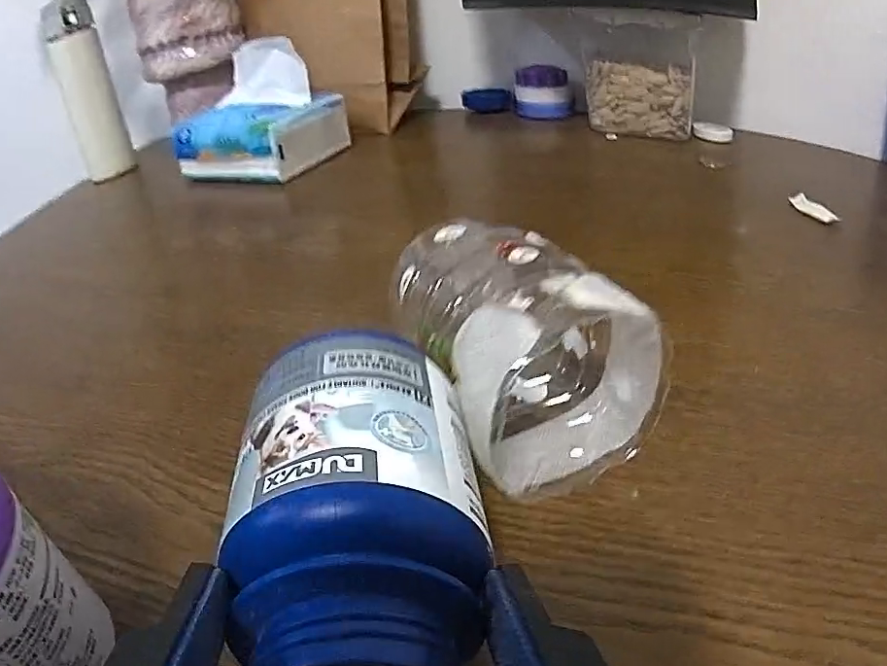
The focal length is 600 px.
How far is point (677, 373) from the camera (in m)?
0.220
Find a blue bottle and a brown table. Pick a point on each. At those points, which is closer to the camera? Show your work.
Blue bottle: pixel (356, 498), depth ≈ 11.3 cm
Brown table: pixel (802, 537), depth ≈ 15.2 cm
Compare the depths: 11.3 < 15.2
Closer: blue bottle
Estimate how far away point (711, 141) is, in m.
0.436
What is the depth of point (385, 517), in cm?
11.2
